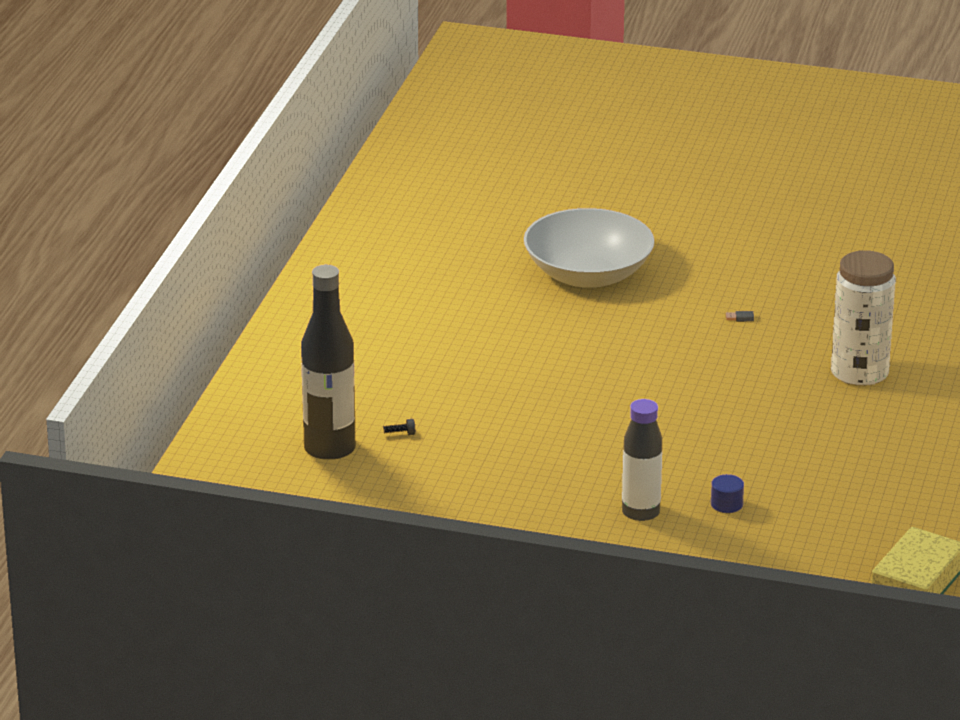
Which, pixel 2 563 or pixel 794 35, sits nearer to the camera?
pixel 2 563

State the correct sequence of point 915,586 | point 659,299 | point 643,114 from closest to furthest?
point 915,586 < point 659,299 < point 643,114

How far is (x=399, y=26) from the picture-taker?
494.7 centimetres

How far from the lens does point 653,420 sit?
12.699 ft

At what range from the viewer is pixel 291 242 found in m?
4.57

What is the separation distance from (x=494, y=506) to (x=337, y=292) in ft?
0.97

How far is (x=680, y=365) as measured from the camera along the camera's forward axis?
4212 millimetres

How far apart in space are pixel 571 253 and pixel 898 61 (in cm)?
254.2

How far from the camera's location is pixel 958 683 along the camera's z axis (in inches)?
133.22

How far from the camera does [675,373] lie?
4196 millimetres

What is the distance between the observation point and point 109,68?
6.80m

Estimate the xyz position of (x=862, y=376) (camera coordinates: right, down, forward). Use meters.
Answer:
(0.451, 0.019, 4.158)

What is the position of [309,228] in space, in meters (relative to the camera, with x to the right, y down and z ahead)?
(-0.218, -0.168, 4.500)

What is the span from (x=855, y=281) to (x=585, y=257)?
449mm

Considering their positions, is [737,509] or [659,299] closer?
[737,509]

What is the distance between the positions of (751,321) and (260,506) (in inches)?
38.93

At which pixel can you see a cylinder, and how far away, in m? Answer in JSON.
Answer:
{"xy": [727, 493], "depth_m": 3.925}

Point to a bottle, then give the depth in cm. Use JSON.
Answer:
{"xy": [642, 463], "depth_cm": 388.7}

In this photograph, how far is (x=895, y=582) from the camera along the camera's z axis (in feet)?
12.37
